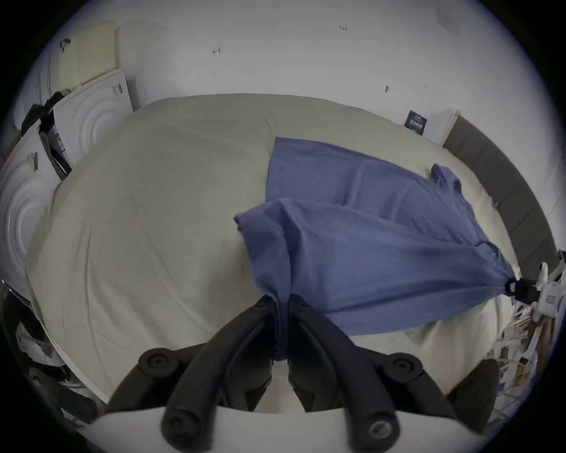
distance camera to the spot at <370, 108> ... 74.9 cm.
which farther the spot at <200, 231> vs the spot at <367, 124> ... The spot at <367, 124>.
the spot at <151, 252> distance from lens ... 16.1 cm.
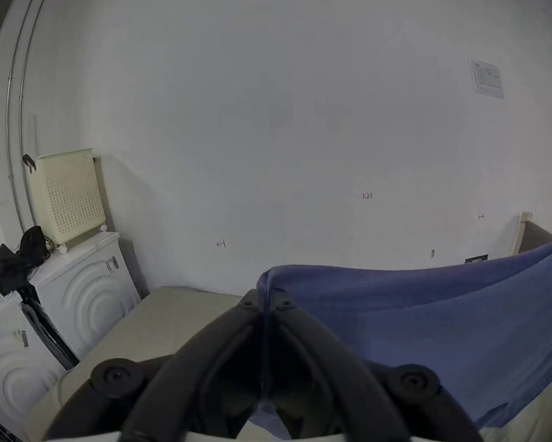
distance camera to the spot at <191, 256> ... 103.2 cm.
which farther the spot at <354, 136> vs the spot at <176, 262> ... The spot at <176, 262>.
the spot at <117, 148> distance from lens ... 91.4 cm.
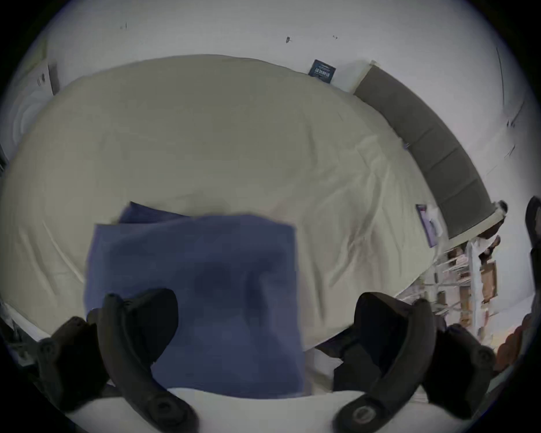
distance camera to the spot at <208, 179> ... 20.3 cm.
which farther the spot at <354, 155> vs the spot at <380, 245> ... The spot at <354, 155>.
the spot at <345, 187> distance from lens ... 30.4 cm.
